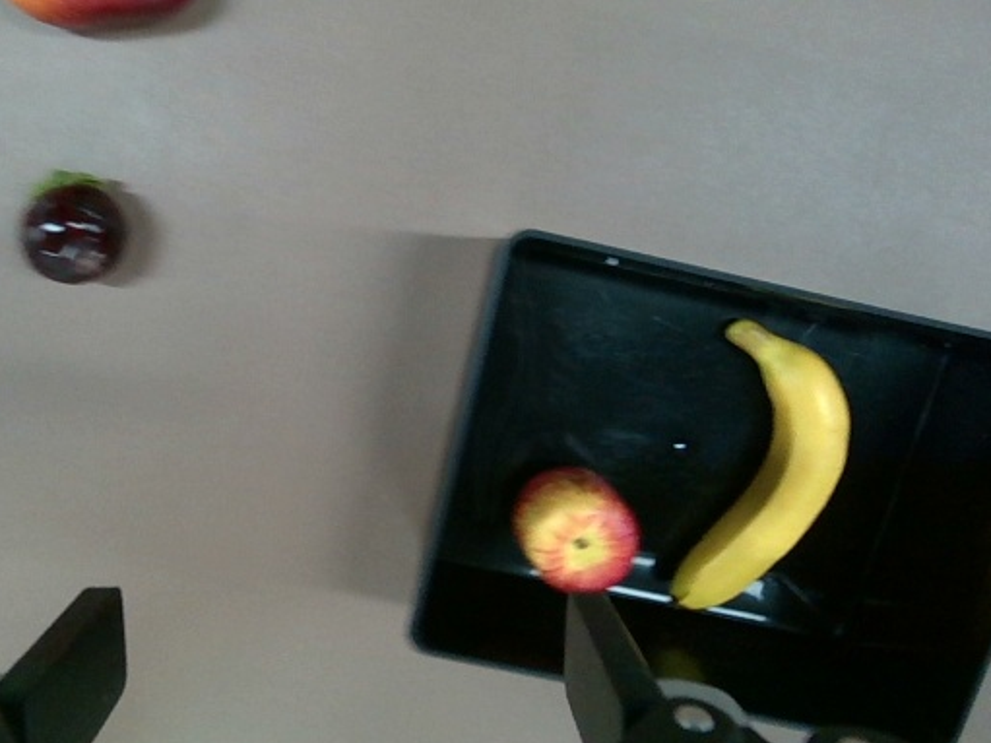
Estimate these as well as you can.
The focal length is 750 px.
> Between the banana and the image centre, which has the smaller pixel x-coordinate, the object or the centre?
the centre
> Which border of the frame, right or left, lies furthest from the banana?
left
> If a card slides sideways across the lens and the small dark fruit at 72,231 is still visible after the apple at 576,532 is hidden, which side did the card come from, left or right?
right
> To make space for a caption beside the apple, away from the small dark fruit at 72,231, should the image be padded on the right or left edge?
right
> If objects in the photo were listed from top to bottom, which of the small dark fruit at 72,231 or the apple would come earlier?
the small dark fruit
